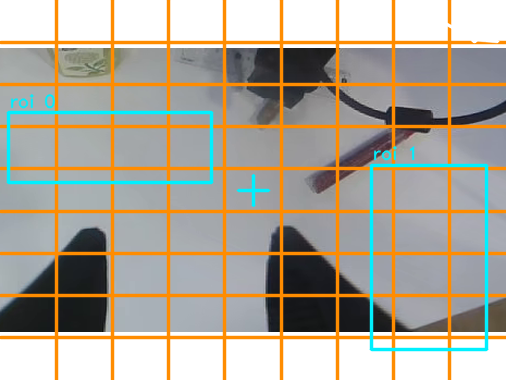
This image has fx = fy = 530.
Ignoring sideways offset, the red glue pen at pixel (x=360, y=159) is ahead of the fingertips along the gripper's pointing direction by 33 cm.
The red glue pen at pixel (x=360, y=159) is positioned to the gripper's right.
